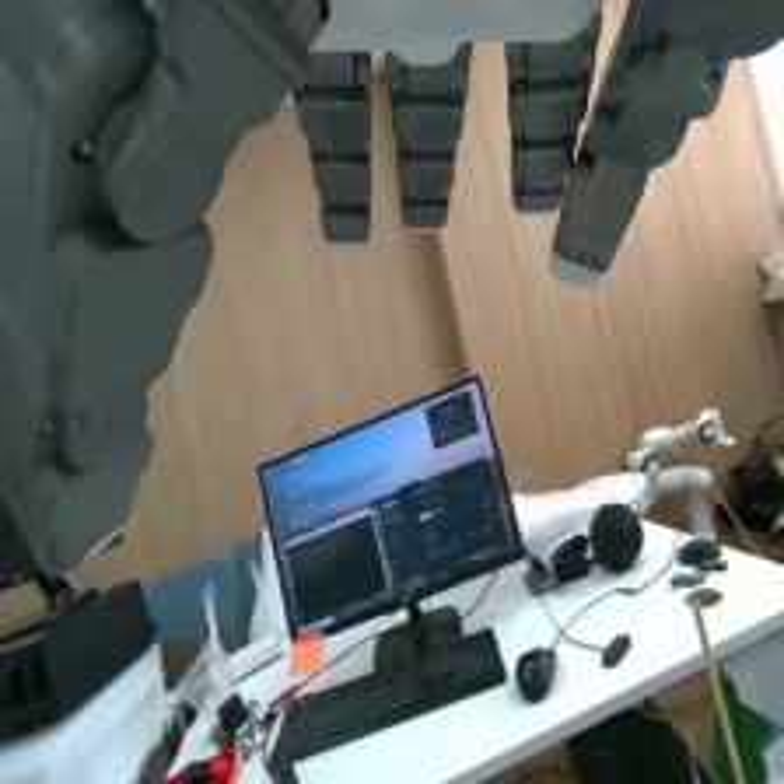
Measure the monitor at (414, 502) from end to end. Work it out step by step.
Physical span ~ 53.0 cm
Endpoints: (276, 555), (502, 469)
Span in pixels = sqrt((502 - 276)**2 + (555 - 469)**2) = 242 px
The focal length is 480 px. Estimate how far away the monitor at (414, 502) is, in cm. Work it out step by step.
Depth = focal length * physical span / span in pixels = 480 * 53.0 / 242 = 105.1 cm
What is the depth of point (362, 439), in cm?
111.2
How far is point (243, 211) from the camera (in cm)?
284.2
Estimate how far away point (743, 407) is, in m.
2.891
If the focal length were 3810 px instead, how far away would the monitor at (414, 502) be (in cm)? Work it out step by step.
Depth = focal length * physical span / span in pixels = 3810 * 53.0 / 242 = 834.4 cm
